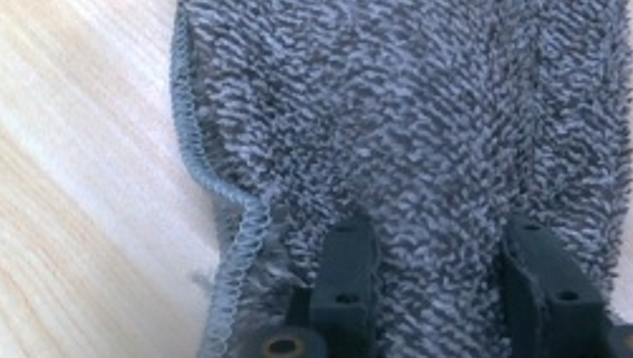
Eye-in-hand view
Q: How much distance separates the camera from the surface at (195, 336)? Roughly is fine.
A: 11 centimeters
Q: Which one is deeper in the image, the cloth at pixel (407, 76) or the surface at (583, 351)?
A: The cloth at pixel (407, 76)
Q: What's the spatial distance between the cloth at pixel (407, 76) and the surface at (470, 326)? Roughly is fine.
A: 5 centimeters
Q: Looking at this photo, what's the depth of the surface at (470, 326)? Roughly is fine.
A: 9 centimeters
